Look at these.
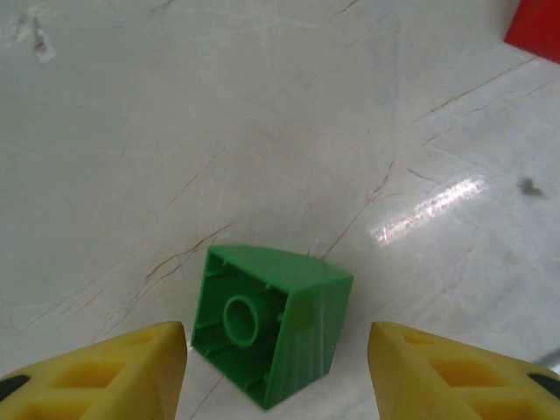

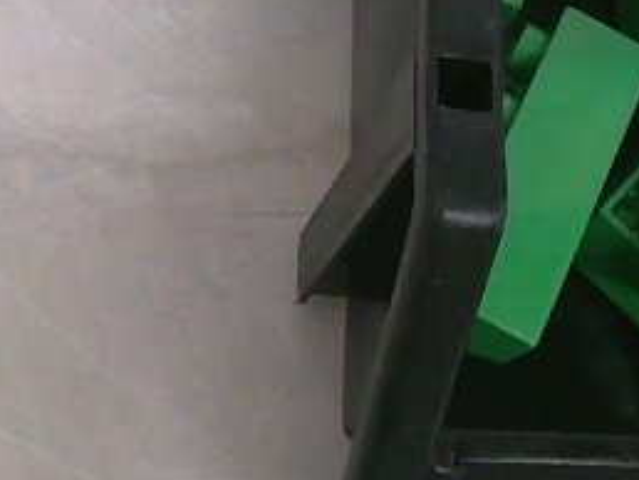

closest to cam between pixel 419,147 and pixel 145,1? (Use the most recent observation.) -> pixel 419,147
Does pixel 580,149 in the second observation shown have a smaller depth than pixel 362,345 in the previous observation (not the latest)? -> no
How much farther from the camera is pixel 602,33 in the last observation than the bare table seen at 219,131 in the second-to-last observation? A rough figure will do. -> 3 inches
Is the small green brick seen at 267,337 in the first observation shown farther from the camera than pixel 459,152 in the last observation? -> no
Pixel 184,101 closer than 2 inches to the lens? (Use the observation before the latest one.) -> no
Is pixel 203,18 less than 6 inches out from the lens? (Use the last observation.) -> no
